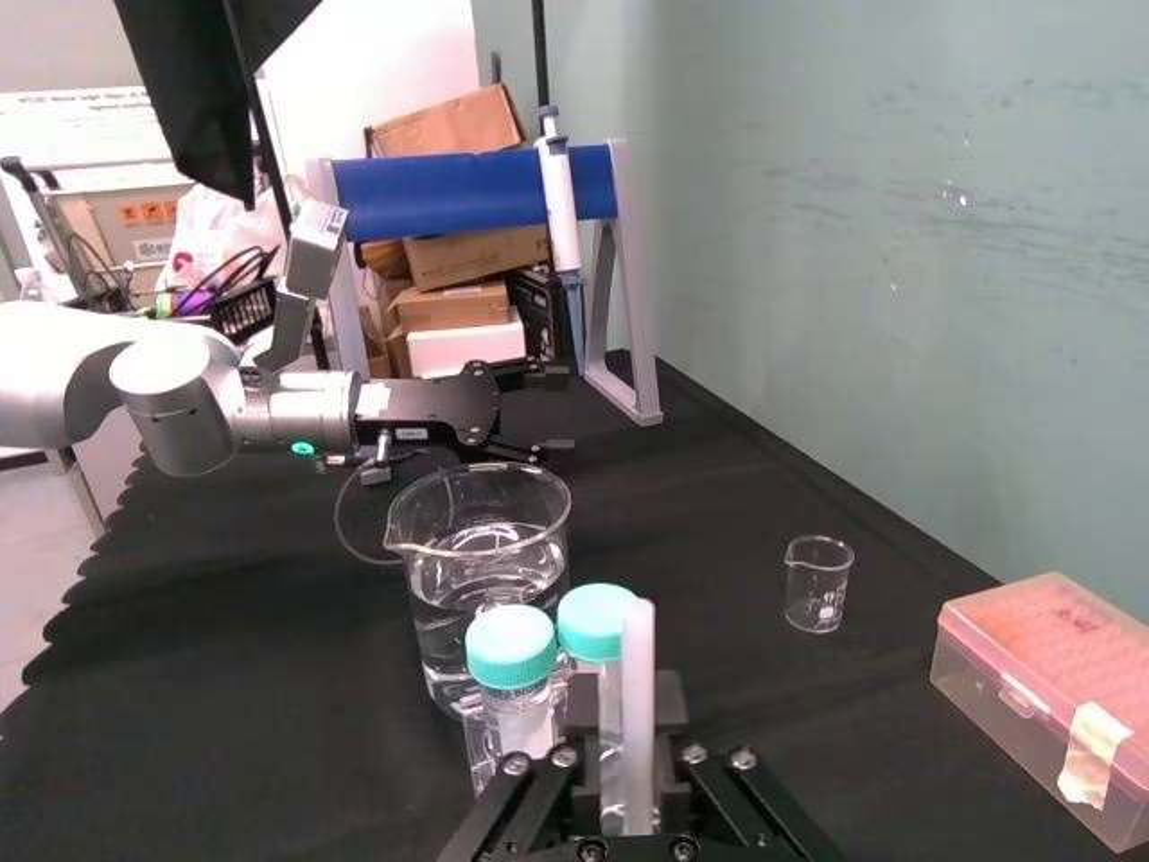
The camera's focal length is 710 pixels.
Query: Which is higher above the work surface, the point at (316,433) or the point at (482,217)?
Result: the point at (482,217)
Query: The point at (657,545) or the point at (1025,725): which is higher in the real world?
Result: the point at (1025,725)
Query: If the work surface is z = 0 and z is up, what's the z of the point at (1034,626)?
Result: 0.055 m
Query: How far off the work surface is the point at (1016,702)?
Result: 0.036 m
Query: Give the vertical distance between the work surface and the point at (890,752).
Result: 0.000 m
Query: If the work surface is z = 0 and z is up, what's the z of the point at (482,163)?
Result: 0.262 m
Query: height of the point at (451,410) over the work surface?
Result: 0.121 m
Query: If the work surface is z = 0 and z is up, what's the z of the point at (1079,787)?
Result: 0.020 m
